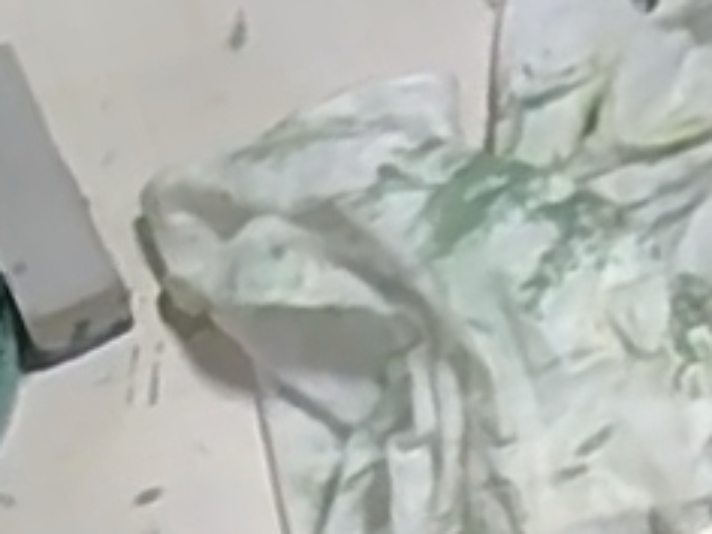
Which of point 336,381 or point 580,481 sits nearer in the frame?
point 580,481

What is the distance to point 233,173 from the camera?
38.6 centimetres

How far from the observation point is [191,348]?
1.357 ft

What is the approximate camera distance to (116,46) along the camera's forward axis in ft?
1.449

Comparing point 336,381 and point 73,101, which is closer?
point 336,381

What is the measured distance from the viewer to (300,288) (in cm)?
37.0

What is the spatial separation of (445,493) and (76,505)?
0.310ft

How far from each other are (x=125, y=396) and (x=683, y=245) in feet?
0.434

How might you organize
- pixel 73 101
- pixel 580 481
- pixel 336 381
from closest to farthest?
1. pixel 580 481
2. pixel 336 381
3. pixel 73 101

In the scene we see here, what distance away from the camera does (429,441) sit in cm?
35.8

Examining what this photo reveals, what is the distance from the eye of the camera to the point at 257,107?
1.431 ft

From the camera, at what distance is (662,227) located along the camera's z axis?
0.396m

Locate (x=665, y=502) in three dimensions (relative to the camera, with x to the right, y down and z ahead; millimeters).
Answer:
(59, 45, 337)

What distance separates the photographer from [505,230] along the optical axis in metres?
0.351

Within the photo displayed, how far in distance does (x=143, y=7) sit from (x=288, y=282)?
4.29 inches

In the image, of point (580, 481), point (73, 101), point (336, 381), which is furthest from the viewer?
point (73, 101)

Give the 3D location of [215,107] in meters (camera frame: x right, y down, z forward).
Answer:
(-0.035, -0.040, 0.436)

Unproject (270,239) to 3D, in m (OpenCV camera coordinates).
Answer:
(-0.019, -0.006, 0.381)

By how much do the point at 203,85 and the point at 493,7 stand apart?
0.247 feet

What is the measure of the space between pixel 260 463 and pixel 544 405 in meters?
0.081

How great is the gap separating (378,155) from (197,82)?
3.45 inches

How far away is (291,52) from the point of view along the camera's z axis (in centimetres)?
44.2
